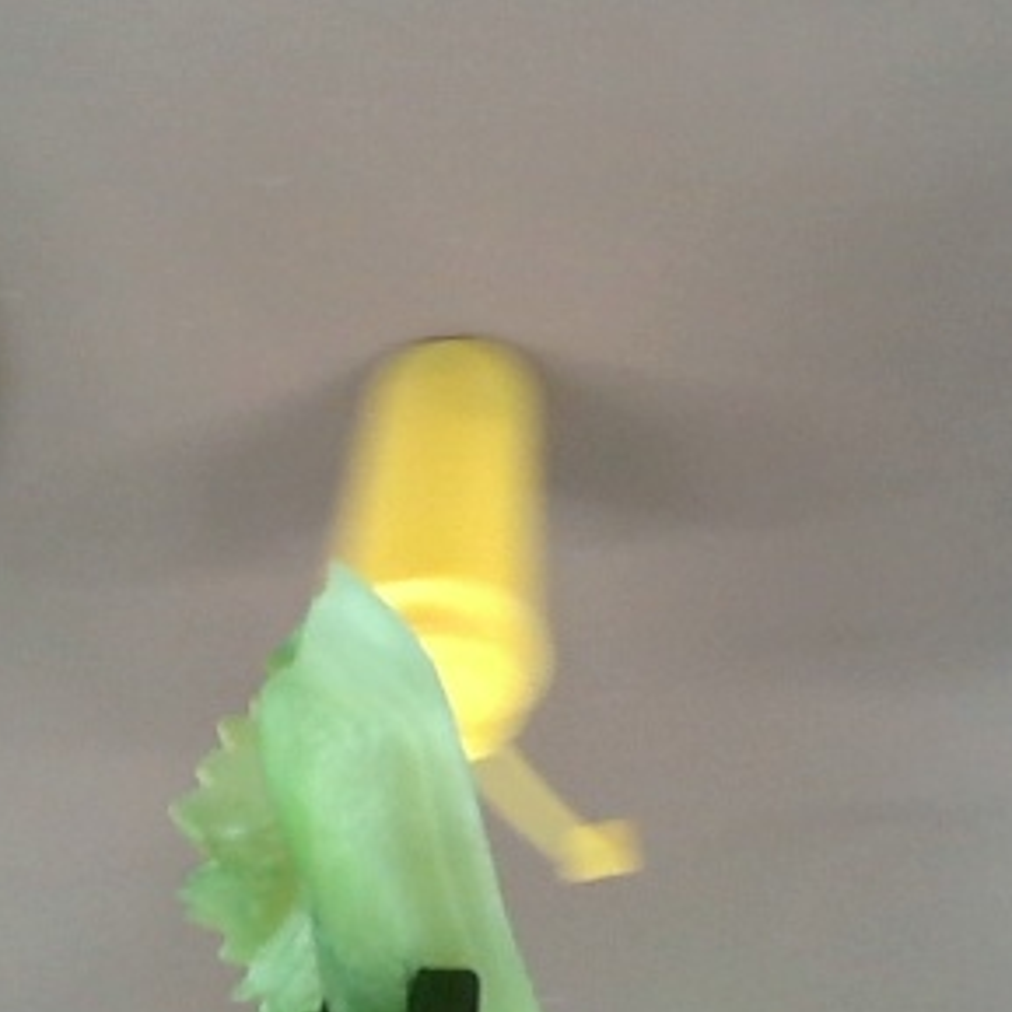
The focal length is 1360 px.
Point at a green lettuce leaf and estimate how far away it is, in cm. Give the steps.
Location: (344, 877)
Endpoints: (186, 905), (482, 819)
Size in the image = sqrt((482 - 186)^2 + (905 - 819)^2) = 308 px
Physical size: about 3.6 cm
Depth = focal length * physical size / size in the image = 1360 * 3.6 / 308 = 15.9 cm
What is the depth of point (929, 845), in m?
0.528
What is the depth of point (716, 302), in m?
0.401
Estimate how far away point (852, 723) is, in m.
0.494
